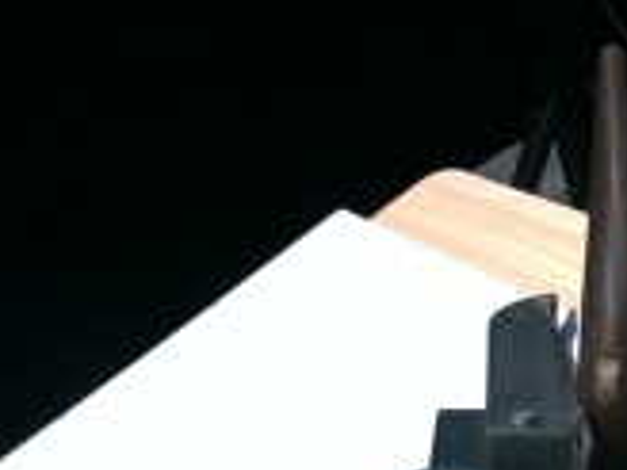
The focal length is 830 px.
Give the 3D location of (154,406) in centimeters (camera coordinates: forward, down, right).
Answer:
(56.0, 11.1, -9.8)

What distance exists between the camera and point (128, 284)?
1.193m

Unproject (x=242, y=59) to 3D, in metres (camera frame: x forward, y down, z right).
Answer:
(1.193, -0.235, -0.087)

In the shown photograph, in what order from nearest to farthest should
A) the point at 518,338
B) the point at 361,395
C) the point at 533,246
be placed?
the point at 518,338 → the point at 361,395 → the point at 533,246

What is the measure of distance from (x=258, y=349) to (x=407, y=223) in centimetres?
16.1

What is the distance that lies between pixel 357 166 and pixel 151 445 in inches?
33.75

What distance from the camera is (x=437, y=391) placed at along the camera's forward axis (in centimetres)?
46.2

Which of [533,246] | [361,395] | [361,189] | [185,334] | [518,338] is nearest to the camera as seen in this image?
[518,338]

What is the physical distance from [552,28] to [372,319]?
39.06 inches

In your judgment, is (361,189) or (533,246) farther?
(361,189)

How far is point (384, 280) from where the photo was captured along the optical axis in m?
0.567

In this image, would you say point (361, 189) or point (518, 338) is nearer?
point (518, 338)

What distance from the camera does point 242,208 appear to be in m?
1.250

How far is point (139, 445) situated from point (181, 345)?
0.085 metres

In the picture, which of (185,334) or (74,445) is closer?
(74,445)

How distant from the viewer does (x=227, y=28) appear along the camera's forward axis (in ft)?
3.842

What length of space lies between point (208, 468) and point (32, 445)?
5.76 inches

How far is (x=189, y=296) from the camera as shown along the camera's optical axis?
124.3 cm

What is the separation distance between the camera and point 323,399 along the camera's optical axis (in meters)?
0.499

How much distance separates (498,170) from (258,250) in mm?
505

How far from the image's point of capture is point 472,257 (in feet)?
1.904

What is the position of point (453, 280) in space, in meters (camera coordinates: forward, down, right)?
(0.536, 0.030, 0.091)

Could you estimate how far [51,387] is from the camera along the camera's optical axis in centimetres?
117.0
